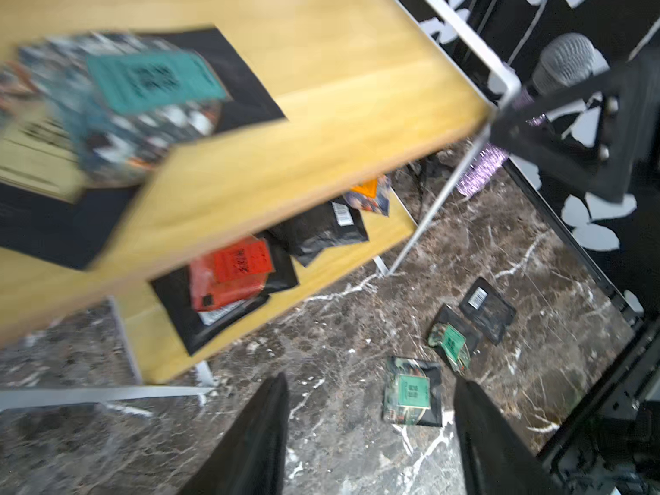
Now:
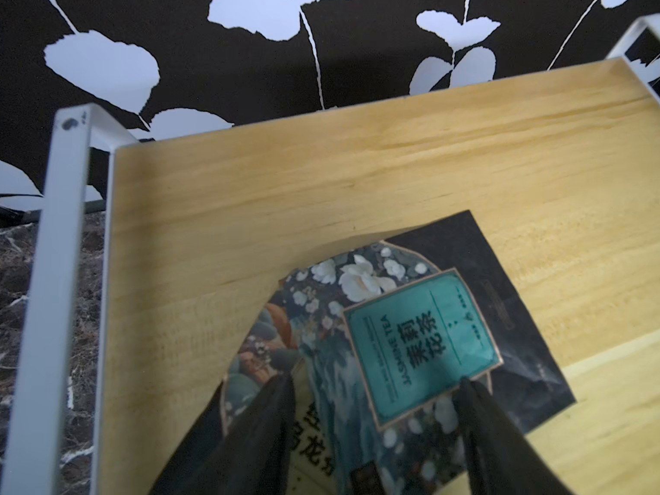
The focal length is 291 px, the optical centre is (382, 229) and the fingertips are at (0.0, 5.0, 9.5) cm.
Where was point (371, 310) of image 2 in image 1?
[109, 59]
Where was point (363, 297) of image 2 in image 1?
[103, 53]
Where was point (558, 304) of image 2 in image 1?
[277, 69]
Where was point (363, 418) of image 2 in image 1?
[95, 110]
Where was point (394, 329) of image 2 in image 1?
[131, 70]
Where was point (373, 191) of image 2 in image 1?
[124, 4]
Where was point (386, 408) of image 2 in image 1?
[118, 107]
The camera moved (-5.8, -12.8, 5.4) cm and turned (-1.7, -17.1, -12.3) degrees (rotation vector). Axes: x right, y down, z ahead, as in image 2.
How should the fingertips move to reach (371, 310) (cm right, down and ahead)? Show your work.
Same point in image 1: (109, 59)
Lens distortion: small
Corrected for the turn = (109, 59) rotated by (1.7, 17.1, 12.3) degrees = (269, 41)
Parallax in y = 41 - 310 = -269 px
Pixels from centre = 41 - 229 = -188 px
Depth = (focal length · move down - pixels from centre · move ahead) / parallax = (291 · (-12.8) - (-188) · 5.4) / (-269) = (-3724.8 - (-1015.2)) / (-269) = -2709.6 / (-269) = 10.1 cm
Right of the camera ≈ -0.4 cm
Down from the camera ≈ 2.6 cm
Offset = (right, down, depth) - fingertips = (-0.4, 2.6, 10.1) - (0.0, 5.0, 9.5) = (-0.4, -2.4, 0.6) cm
Is that point where the fingertips would close? no
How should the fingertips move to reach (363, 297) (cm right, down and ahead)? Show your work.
Same point in image 1: (103, 53)
Lens distortion: small
Corrected for the turn = (103, 53) rotated by (1.7, 17.1, 12.3) degrees = (266, 36)
Parallax in y = 36 - 297 = -261 px
Pixels from centre = 36 - 229 = -193 px
Depth = (focal length · move down - pixels from centre · move ahead) / parallax = (291 · (-12.8) - (-193) · 5.4) / (-261) = (-3724.8 - (-1042.2)) / (-261) = -2682.6 / (-261) = 10.3 cm
Right of the camera = (x - centre x) · depth / focal length = (363 - 382) · 10.3 / 291 = -0.7 cm
Down from the camera = (y - centre y) · depth / focal length = (297 - 229) · 10.3 / 291 = 2.4 cm
Offset = (right, down, depth) - fingertips = (-0.7, 2.4, 10.3) - (0.0, 5.0, 9.5) = (-0.7, -2.6, 0.8) cm
Is that point where the fingertips would close? no
